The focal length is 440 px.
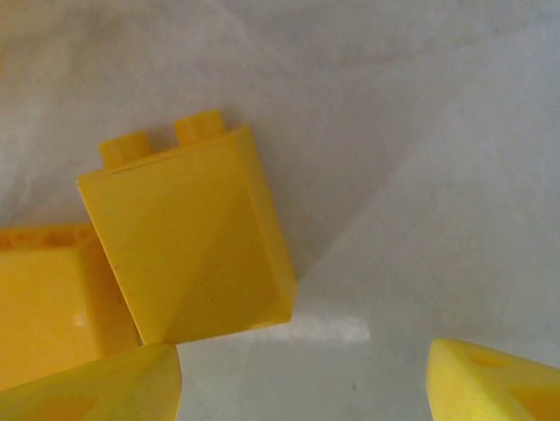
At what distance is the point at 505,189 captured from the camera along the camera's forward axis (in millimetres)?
88

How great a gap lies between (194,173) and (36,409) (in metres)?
0.045

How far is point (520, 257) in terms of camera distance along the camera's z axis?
9.2 cm

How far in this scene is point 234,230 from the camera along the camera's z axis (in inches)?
3.21

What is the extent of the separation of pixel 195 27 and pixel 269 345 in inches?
2.87

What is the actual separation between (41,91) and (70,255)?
0.118 feet

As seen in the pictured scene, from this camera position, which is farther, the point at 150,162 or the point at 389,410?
the point at 389,410

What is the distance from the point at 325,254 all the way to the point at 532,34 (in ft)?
0.195

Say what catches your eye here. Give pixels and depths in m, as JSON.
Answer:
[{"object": "bench", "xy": [479, 130], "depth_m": 0.085}]

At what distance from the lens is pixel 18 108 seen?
95 millimetres

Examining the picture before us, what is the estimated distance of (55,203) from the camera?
0.332ft

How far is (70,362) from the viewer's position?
0.095m

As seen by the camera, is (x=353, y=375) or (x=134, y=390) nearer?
(x=134, y=390)

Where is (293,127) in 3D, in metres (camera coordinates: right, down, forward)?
(0.003, -0.017, 0.089)

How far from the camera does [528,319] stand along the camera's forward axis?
0.096 metres

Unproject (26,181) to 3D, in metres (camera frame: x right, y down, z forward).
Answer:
(-0.057, -0.007, 0.100)

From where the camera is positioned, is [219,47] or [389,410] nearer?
[219,47]

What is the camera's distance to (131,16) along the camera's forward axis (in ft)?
0.284
